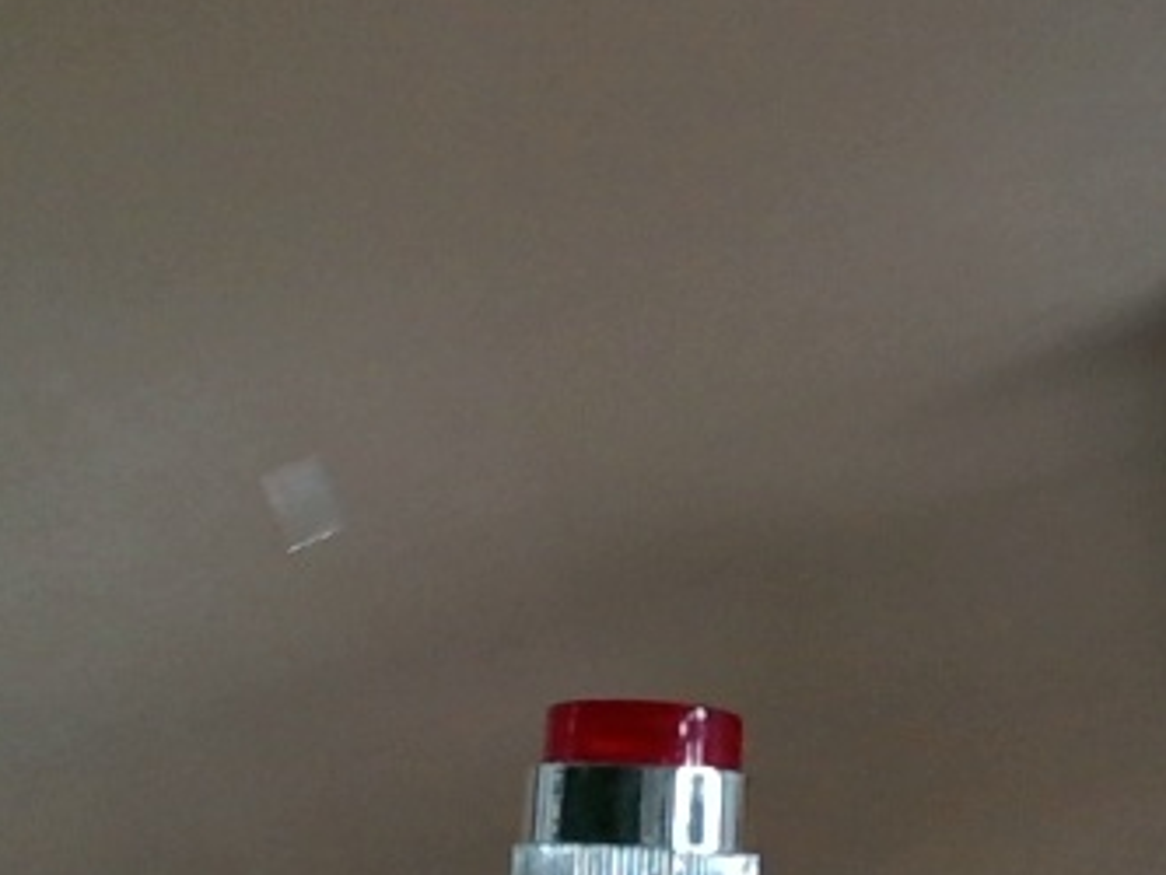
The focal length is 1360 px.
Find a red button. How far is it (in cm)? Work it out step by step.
Pixel: (590, 733)
Endpoints: (548, 729), (741, 736)
Apparent size = √((741 − 548)² + (736 − 729)²) = 193 px
Physical size ≈ 2.3 cm
Depth = focal length × physical size ÷ apparent size = 1360 × 2.3 ÷ 193 = 16.2 cm
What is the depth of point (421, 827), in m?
0.500
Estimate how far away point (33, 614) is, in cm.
51.7
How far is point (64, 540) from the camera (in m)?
0.511
